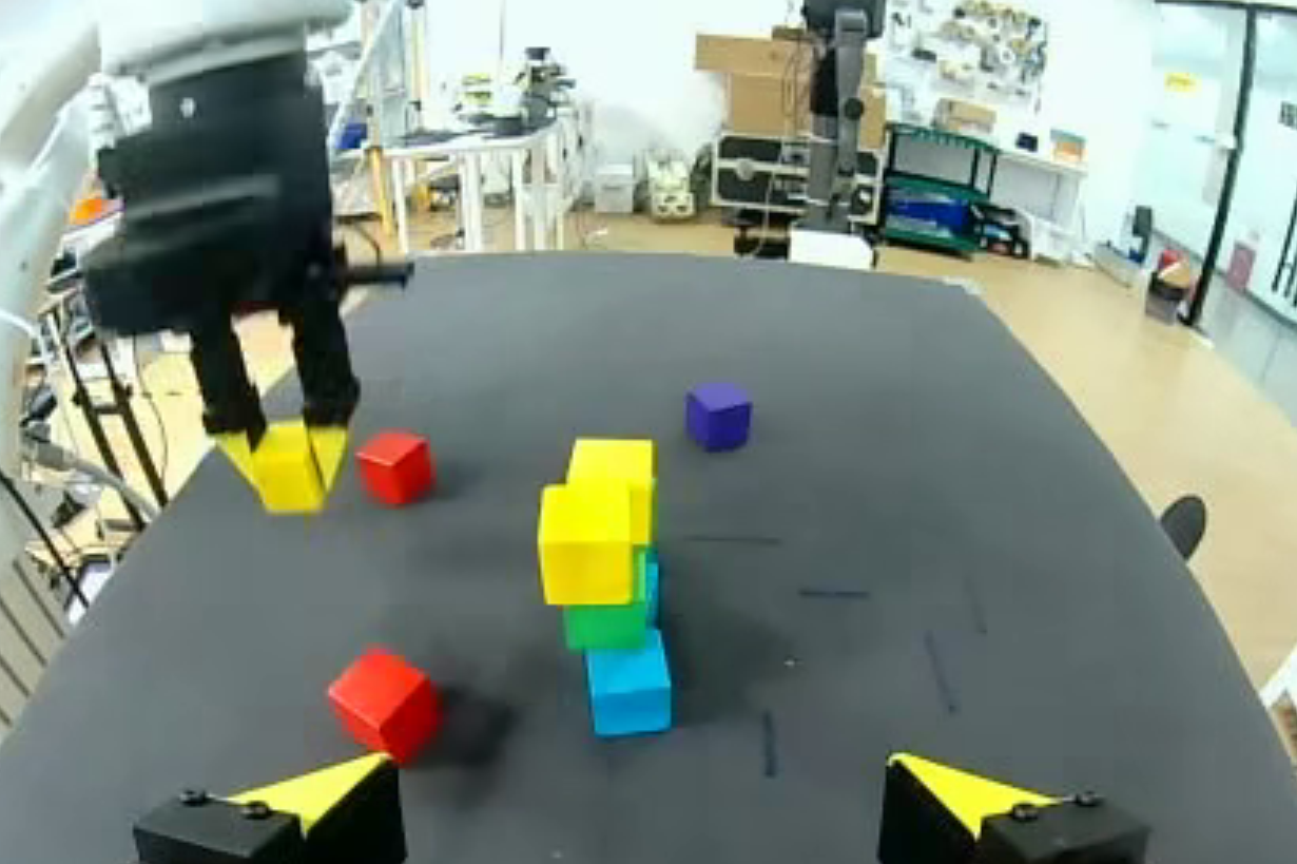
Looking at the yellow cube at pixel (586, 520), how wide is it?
1.2 inches.

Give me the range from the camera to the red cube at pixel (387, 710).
8.9 inches.

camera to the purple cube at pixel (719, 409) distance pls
15.7 inches.

